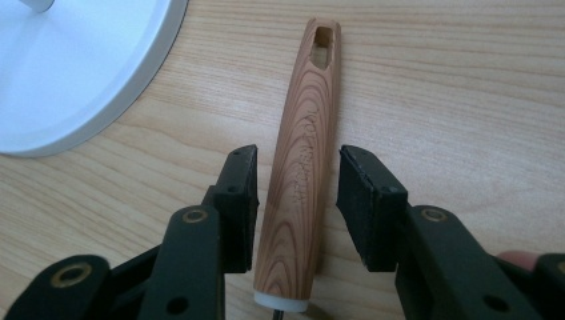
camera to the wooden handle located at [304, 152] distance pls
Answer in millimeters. It's about 111 millimeters away.
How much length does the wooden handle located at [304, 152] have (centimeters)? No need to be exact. It's 12 centimeters long.
